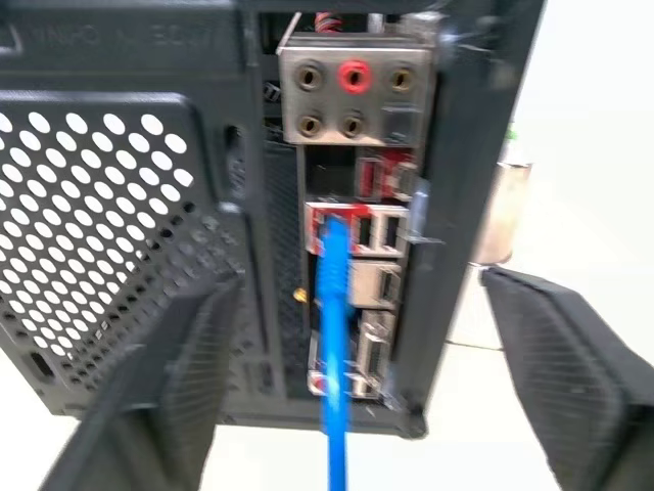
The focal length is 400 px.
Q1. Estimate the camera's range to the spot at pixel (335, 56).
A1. 9.9 centimeters.

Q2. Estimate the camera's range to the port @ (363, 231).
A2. 13.3 centimeters.

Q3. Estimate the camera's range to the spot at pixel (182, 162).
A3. 11.5 centimeters.

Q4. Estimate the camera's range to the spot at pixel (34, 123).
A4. 10.9 centimeters.

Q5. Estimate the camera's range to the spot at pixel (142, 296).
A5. 15.1 centimeters.

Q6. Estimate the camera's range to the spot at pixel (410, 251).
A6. 13.6 centimeters.

